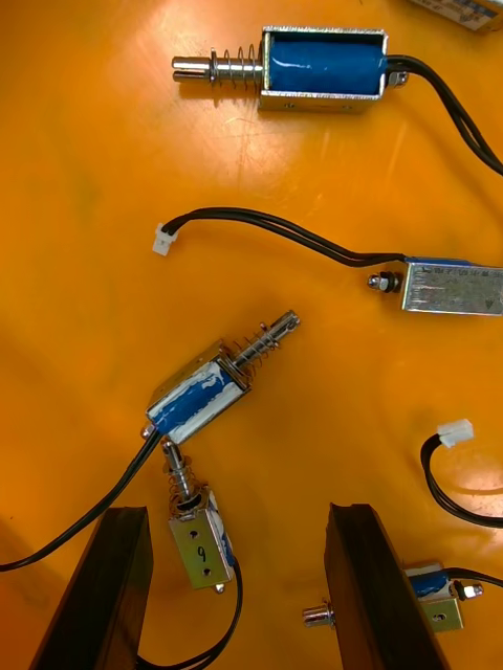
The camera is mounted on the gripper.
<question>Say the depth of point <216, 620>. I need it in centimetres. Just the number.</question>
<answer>15.6</answer>
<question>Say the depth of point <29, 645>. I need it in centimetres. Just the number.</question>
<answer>13.1</answer>
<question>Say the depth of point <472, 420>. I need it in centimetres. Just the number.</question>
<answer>13.6</answer>
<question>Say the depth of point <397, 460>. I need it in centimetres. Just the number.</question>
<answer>13.9</answer>
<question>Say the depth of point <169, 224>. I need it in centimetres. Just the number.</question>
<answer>10.9</answer>
